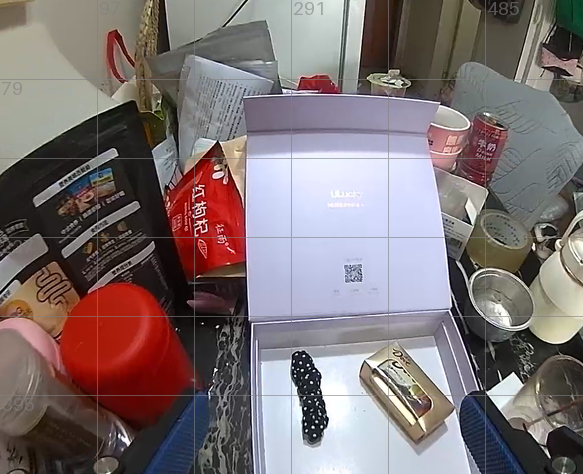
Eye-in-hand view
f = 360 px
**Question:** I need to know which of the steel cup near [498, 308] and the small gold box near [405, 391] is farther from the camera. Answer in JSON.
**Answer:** {"answer": "steel cup"}

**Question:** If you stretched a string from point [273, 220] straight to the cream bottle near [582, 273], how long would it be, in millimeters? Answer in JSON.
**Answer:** {"answer_mm": 353}

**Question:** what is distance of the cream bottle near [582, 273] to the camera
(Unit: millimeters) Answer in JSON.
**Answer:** {"answer_mm": 297}

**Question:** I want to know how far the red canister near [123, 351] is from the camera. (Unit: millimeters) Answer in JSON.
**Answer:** {"answer_mm": 234}

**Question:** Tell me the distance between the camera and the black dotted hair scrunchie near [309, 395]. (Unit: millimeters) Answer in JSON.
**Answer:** {"answer_mm": 328}

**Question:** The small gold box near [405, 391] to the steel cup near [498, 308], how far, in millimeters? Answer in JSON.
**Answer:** {"answer_mm": 204}

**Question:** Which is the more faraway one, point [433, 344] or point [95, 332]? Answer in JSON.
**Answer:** {"answer": "point [433, 344]"}

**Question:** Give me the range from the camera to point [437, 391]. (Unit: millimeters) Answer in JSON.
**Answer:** {"answer_mm": 305}

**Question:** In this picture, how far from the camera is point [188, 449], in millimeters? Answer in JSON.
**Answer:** {"answer_mm": 89}

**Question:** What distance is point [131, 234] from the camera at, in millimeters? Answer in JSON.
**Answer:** {"answer_mm": 314}

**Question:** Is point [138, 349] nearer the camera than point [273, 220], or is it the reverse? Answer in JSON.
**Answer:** {"answer": "point [138, 349]"}

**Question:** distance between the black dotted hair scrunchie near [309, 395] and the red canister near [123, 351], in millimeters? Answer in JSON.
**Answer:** {"answer_mm": 188}

